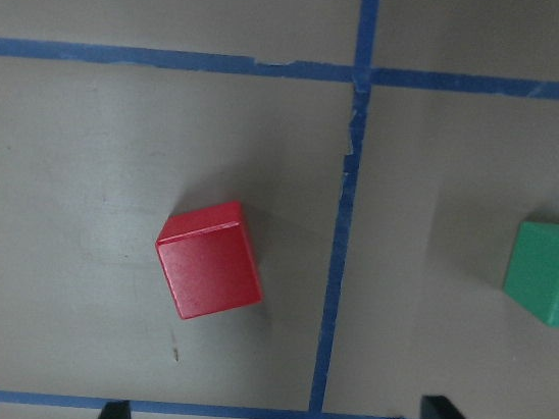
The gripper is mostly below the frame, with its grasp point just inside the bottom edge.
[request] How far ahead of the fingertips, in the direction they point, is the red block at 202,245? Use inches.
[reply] Around 3.9 in to go.
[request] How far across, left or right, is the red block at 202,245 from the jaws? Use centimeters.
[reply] Maybe 3.0 cm left.
